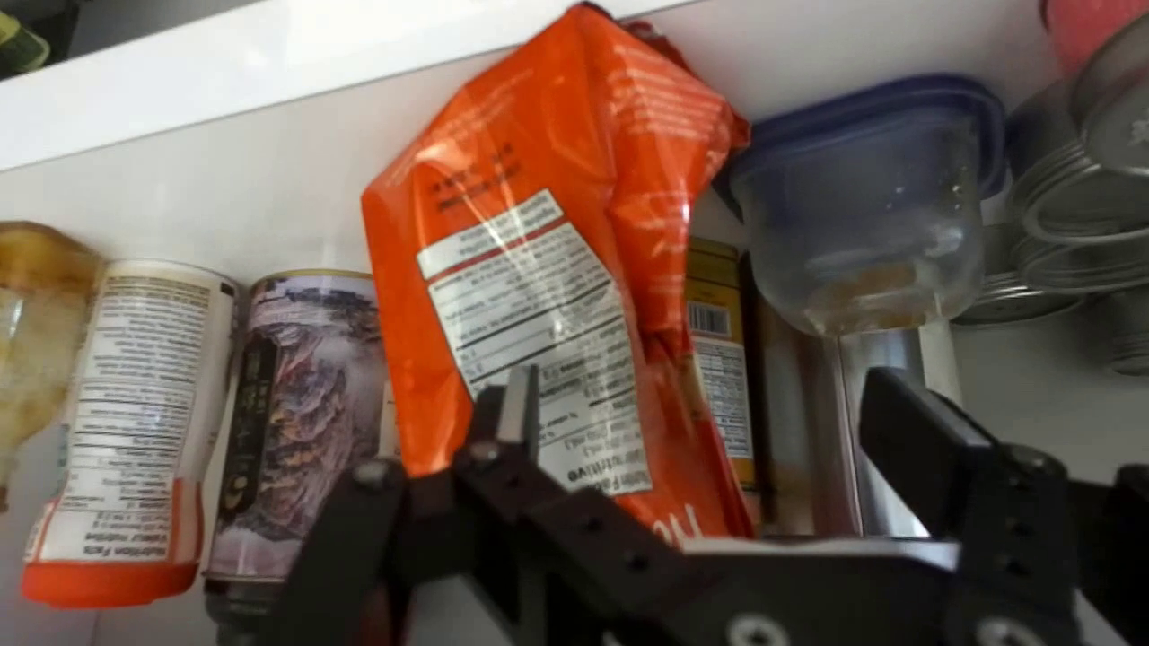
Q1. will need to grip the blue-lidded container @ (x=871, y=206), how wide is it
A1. 7.7cm.

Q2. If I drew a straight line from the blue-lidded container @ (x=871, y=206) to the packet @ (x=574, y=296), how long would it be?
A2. 8.8cm.

